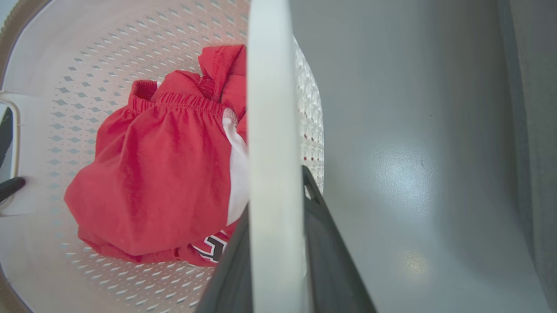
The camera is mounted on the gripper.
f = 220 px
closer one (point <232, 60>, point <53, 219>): point <232, 60>
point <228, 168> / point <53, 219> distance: 19.8 cm
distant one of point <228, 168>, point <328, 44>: point <328, 44>
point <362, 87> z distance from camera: 18.0 cm
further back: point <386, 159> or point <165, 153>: point <386, 159>
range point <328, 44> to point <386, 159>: 11.5 cm
